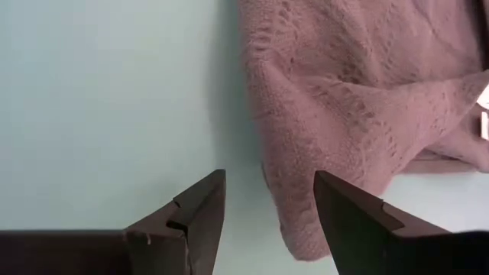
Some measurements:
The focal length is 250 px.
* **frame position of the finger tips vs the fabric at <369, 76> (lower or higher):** lower
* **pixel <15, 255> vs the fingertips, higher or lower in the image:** lower
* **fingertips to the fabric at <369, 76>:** 8 cm to the right, 3 cm up, 9 cm forward
